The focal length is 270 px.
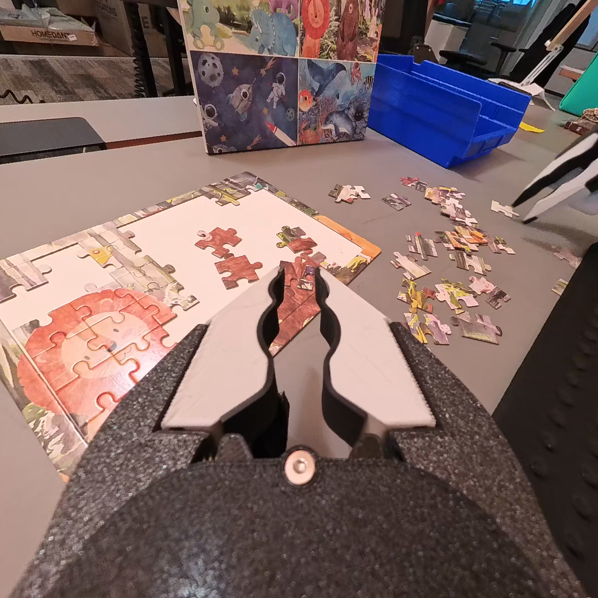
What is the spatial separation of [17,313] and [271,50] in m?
0.407

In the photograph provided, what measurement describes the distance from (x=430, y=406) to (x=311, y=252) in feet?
0.737

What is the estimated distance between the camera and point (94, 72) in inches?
95.48

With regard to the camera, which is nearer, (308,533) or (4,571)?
(308,533)

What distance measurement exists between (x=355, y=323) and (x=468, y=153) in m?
0.509

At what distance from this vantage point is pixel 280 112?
1.294 feet

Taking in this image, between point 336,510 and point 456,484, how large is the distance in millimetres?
25

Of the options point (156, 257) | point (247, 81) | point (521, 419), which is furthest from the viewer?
point (247, 81)

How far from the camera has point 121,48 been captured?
285.4cm

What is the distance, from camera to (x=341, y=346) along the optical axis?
0.278 feet

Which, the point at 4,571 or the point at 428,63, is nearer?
the point at 4,571

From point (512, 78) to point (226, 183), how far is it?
3337 mm

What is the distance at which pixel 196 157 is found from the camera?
0.371 metres

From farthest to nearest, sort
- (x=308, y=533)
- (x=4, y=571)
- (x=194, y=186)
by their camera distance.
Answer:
1. (x=194, y=186)
2. (x=4, y=571)
3. (x=308, y=533)

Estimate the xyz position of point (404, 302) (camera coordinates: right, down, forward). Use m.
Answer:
(0.100, 0.004, 0.251)

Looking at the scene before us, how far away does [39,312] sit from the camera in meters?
0.195

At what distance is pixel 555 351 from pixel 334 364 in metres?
0.247

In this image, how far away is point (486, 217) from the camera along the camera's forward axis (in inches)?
14.79

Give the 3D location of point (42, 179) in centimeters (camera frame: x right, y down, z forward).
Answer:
(-27.9, -13.1, 29.2)

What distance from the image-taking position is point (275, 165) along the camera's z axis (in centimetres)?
38.6

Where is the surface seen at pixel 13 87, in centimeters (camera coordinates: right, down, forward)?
(-211.8, -157.4, 199.0)

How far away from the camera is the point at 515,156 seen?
56.4 centimetres
